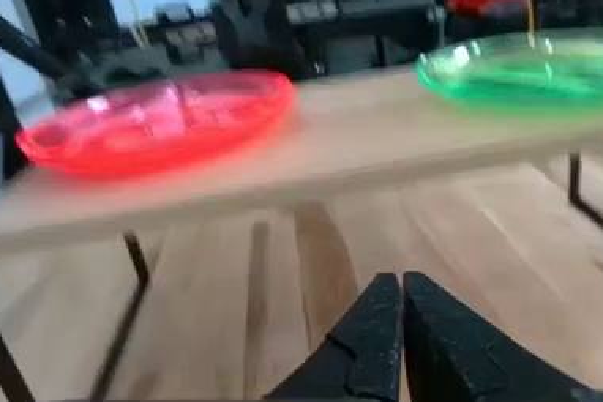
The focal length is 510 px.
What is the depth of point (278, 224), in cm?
50.6
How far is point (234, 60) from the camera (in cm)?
50.0
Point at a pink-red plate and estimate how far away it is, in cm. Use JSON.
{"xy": [144, 128], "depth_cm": 31.5}
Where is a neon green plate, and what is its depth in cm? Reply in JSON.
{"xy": [580, 68], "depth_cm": 31.6}
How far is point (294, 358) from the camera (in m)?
0.324
